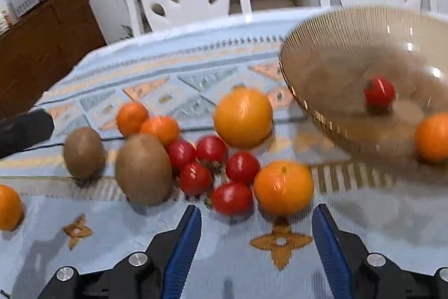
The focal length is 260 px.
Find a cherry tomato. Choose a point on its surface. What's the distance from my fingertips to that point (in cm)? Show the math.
Where the fingertips would meet: pixel (255, 218), depth ~ 12.9 cm
Cherry tomato: pixel (194, 176), depth ~ 20.9 cm
Ahead = object depth - fingertip depth = 20.9 - 12.9 = 8.0 cm
Right of the fingertips ~ -5.0 cm
Down from the fingertips ~ -1.3 cm
Straight-line distance = sqrt(ahead**2 + right**2 + down**2) = sqrt(8.0**2 + (-5.0)**2 + (-1.3)**2) = 9.5 cm
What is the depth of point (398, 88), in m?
0.27
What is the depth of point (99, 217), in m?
0.22
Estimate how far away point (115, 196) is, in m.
0.23
